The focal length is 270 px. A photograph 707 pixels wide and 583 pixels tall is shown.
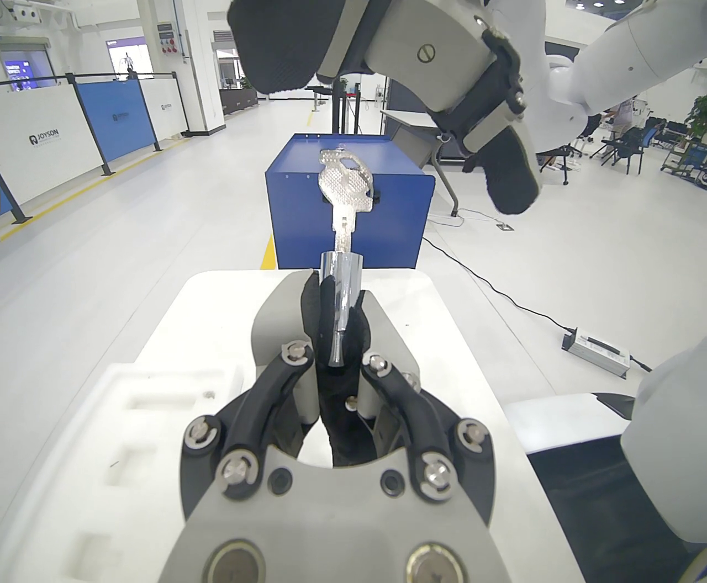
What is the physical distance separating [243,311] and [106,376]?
24.8cm

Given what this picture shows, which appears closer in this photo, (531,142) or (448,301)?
(531,142)

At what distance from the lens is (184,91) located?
4575mm

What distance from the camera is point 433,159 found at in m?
2.196

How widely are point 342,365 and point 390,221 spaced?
627 mm

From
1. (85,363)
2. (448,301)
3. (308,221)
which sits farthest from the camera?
(448,301)

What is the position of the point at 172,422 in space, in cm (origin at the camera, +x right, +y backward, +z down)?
(-22.0, -34.1, 16.7)

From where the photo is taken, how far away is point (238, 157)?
386.1 cm

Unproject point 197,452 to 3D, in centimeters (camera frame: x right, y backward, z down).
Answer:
(-3.5, -6.3, 3.9)

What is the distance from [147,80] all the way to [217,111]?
150.5cm

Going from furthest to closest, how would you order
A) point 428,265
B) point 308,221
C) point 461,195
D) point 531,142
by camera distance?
point 461,195 → point 428,265 → point 308,221 → point 531,142

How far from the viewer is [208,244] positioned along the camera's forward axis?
1.948m

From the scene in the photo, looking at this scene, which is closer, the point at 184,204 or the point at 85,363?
the point at 85,363

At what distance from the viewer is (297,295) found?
10.6cm

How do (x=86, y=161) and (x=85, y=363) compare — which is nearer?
(x=85, y=363)

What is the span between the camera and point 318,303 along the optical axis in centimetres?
11.5

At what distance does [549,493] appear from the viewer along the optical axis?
0.569 m

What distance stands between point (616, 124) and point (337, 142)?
6308mm

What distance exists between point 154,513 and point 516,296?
1.890m

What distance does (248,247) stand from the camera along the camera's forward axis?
1931mm

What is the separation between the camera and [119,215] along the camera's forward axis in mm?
2338

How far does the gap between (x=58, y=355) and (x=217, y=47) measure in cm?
685.3

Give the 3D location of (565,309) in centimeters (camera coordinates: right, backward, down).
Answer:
(136.8, -153.1, 8.4)
